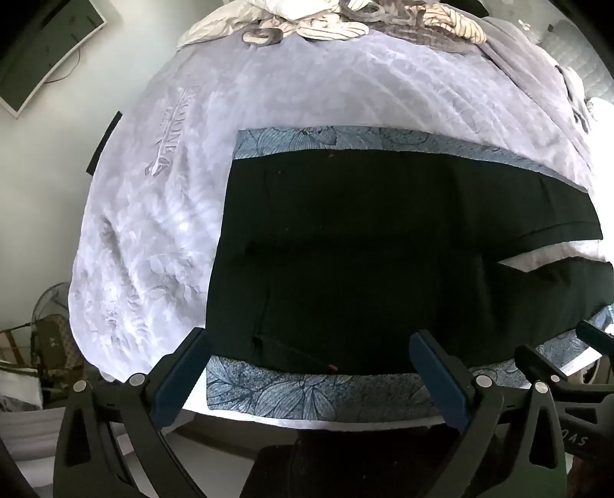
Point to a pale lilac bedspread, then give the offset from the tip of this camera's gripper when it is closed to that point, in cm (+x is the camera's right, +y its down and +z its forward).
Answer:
(307, 88), offset (-0.2, -32.3, 19.1)

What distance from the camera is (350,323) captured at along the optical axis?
0.192m

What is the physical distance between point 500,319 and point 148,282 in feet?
1.319

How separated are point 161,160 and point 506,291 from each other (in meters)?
0.501

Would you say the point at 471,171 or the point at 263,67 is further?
the point at 263,67

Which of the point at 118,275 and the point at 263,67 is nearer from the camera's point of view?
the point at 118,275

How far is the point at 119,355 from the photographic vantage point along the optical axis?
0.753ft

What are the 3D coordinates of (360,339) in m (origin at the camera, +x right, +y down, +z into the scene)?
(0.044, 0.067, 0.187)

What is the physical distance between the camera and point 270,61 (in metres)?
0.359

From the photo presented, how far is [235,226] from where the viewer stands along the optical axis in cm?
25.4

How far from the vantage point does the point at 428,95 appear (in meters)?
0.304

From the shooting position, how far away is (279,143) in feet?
0.897

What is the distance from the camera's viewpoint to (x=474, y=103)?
0.966ft

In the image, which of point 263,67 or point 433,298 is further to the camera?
point 263,67

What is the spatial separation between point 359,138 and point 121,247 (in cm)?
36.8

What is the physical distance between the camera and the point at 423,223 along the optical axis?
0.735 feet

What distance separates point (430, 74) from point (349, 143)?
0.310 m

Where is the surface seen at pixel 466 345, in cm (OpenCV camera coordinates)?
(13.5, 7.3, 16.0)
